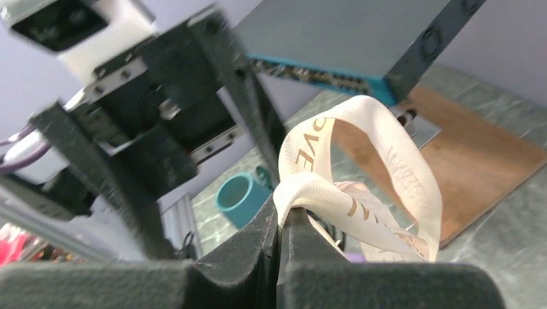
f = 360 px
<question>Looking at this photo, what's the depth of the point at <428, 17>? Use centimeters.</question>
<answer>approx. 37.4 centimetres</answer>
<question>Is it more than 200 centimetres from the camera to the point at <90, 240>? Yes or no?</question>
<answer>no</answer>
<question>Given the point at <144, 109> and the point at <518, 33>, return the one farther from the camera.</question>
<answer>the point at <518, 33></answer>
